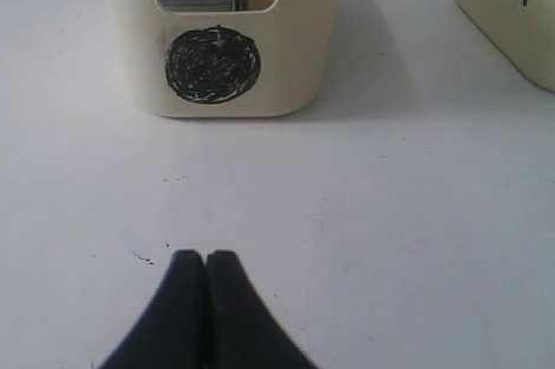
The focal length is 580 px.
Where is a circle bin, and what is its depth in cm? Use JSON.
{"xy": [249, 61], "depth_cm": 40.5}
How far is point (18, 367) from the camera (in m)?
0.28
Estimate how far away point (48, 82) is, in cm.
50.0
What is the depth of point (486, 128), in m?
0.42
